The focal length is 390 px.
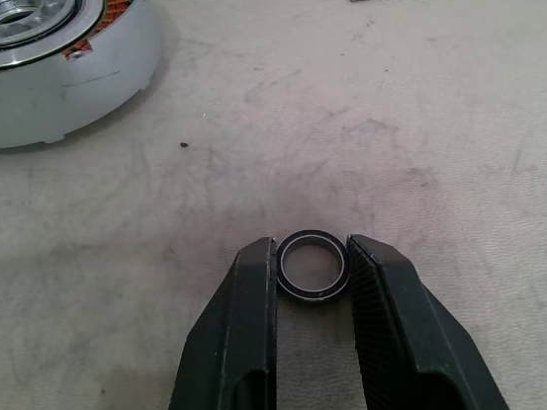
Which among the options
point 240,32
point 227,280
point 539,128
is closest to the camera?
point 227,280

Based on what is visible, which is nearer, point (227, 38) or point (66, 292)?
point (66, 292)

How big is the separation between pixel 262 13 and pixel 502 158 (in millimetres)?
116

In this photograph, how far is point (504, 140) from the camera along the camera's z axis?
0.129m

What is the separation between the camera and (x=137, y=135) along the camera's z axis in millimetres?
134

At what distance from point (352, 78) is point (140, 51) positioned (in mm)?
77

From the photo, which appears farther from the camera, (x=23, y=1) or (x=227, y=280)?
(x=23, y=1)

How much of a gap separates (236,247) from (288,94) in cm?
6.6

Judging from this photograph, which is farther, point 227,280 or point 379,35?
point 379,35

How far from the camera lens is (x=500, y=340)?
0.093 m

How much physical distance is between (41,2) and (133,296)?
0.113m

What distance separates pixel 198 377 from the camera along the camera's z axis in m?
0.059

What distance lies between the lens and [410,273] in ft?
0.245

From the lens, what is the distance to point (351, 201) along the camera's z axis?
0.117m

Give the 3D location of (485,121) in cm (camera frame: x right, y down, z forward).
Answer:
(7.3, -2.9, 13.5)

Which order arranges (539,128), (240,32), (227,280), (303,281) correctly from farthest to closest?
(240,32) → (539,128) → (303,281) → (227,280)

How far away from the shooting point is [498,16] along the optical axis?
0.562 feet

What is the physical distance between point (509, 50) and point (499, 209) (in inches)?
3.22

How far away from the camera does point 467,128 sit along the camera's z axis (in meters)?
0.133

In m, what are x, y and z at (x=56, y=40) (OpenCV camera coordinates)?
(-0.068, -0.052, 0.123)

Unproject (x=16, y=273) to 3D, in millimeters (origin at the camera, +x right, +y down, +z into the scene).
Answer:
(-70, 19, 105)

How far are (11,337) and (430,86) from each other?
154mm

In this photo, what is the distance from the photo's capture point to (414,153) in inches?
5.00
